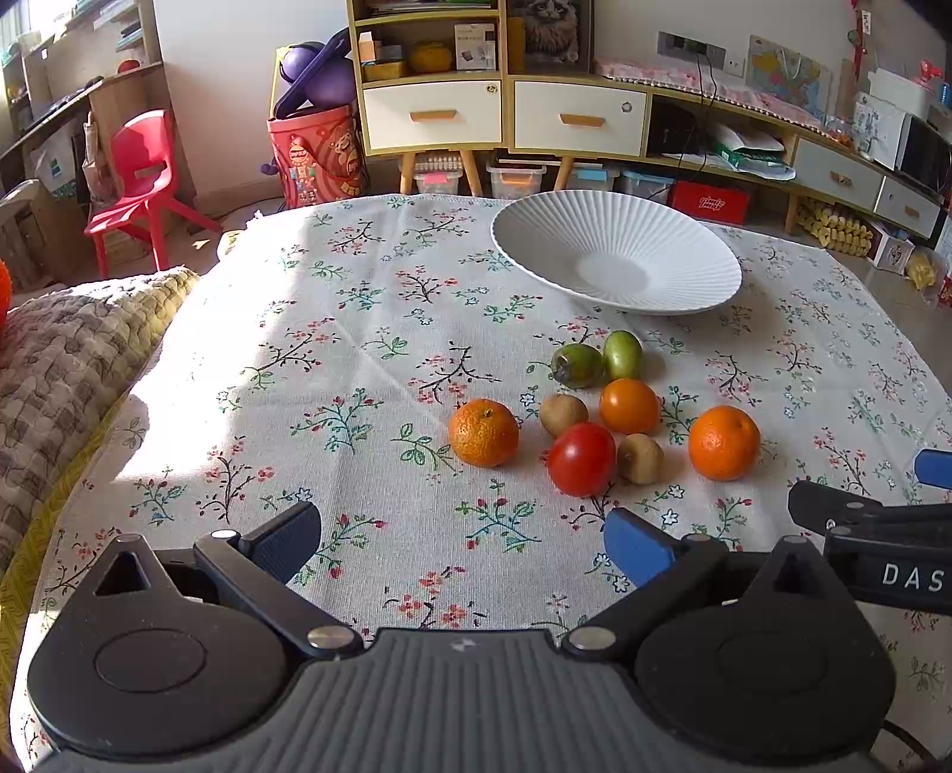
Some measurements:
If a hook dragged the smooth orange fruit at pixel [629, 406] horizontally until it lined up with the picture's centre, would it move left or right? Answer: Left.
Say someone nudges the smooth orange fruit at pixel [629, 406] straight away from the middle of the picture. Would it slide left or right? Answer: Right.
